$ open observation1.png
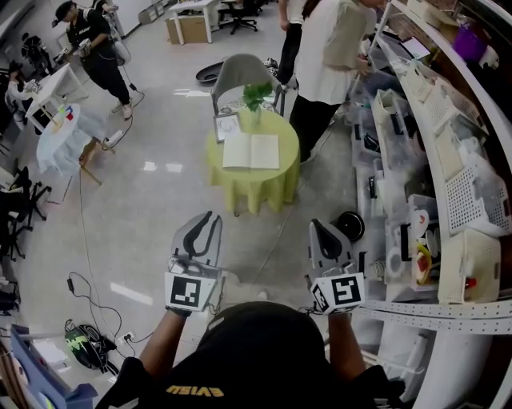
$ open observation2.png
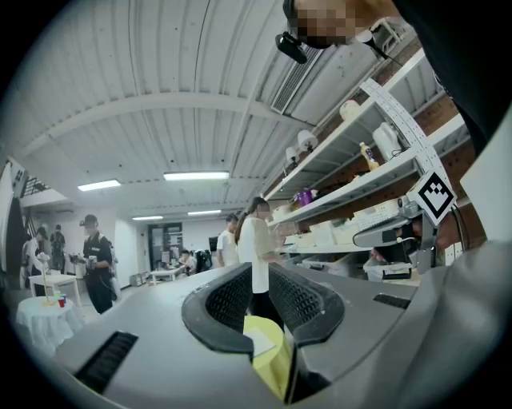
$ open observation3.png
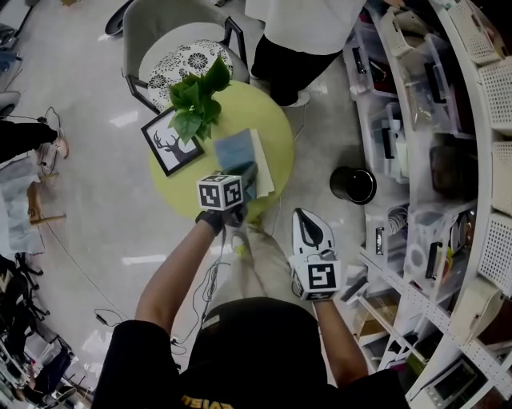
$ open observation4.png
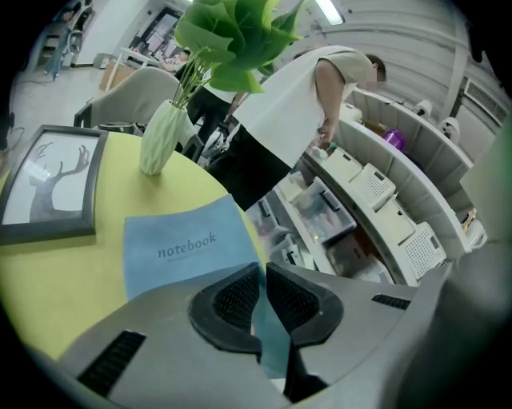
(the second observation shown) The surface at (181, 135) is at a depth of 5 ft.
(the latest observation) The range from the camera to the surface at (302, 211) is 3 ft.
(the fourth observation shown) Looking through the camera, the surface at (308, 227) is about 3 ft away.
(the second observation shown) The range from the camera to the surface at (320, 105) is 4 ft.
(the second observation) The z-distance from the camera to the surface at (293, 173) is 4 ft.
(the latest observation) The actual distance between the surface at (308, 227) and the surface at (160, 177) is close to 3 ft.
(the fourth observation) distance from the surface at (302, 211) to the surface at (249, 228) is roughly 2 ft
